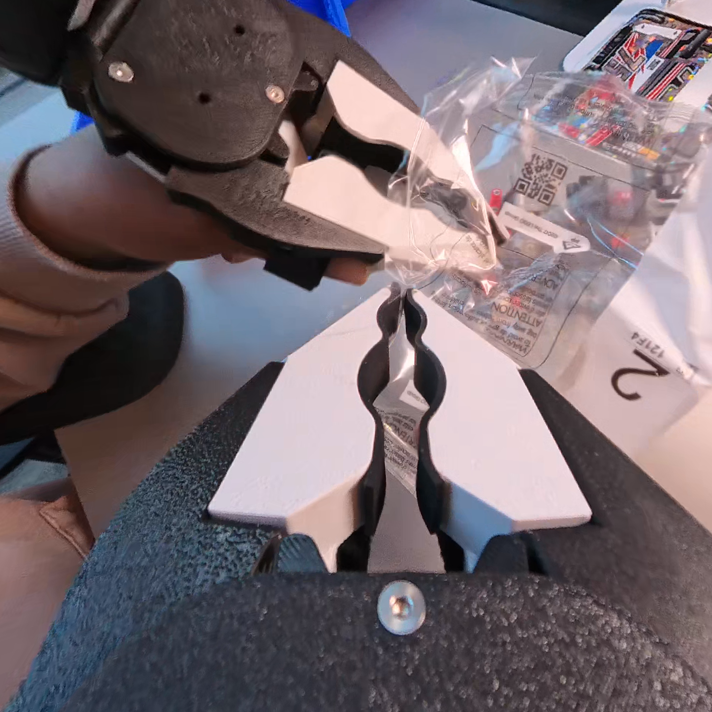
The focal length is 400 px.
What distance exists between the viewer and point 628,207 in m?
0.13

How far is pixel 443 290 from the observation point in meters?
0.16

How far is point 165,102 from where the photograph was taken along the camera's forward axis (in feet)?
0.39

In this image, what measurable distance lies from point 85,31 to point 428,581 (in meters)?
0.16

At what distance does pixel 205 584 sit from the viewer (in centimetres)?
6.1

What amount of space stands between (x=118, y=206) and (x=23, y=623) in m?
0.22

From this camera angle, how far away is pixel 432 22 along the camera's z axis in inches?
16.65

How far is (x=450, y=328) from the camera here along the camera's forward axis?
0.11 meters

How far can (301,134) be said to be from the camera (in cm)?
15.8

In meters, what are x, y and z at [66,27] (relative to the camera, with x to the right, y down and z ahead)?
(-0.072, -0.084, 0.106)

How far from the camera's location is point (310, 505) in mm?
68

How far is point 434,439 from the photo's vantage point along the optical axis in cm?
7.7

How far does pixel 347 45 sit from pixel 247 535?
16.7 centimetres

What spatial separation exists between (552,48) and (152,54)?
0.41m

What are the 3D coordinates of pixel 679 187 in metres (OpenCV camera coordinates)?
(0.114, -0.059, 0.123)

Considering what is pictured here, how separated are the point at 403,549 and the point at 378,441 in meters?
0.18

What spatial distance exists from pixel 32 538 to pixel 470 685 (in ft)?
1.07

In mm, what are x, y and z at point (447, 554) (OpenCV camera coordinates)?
(52, 106, 220)
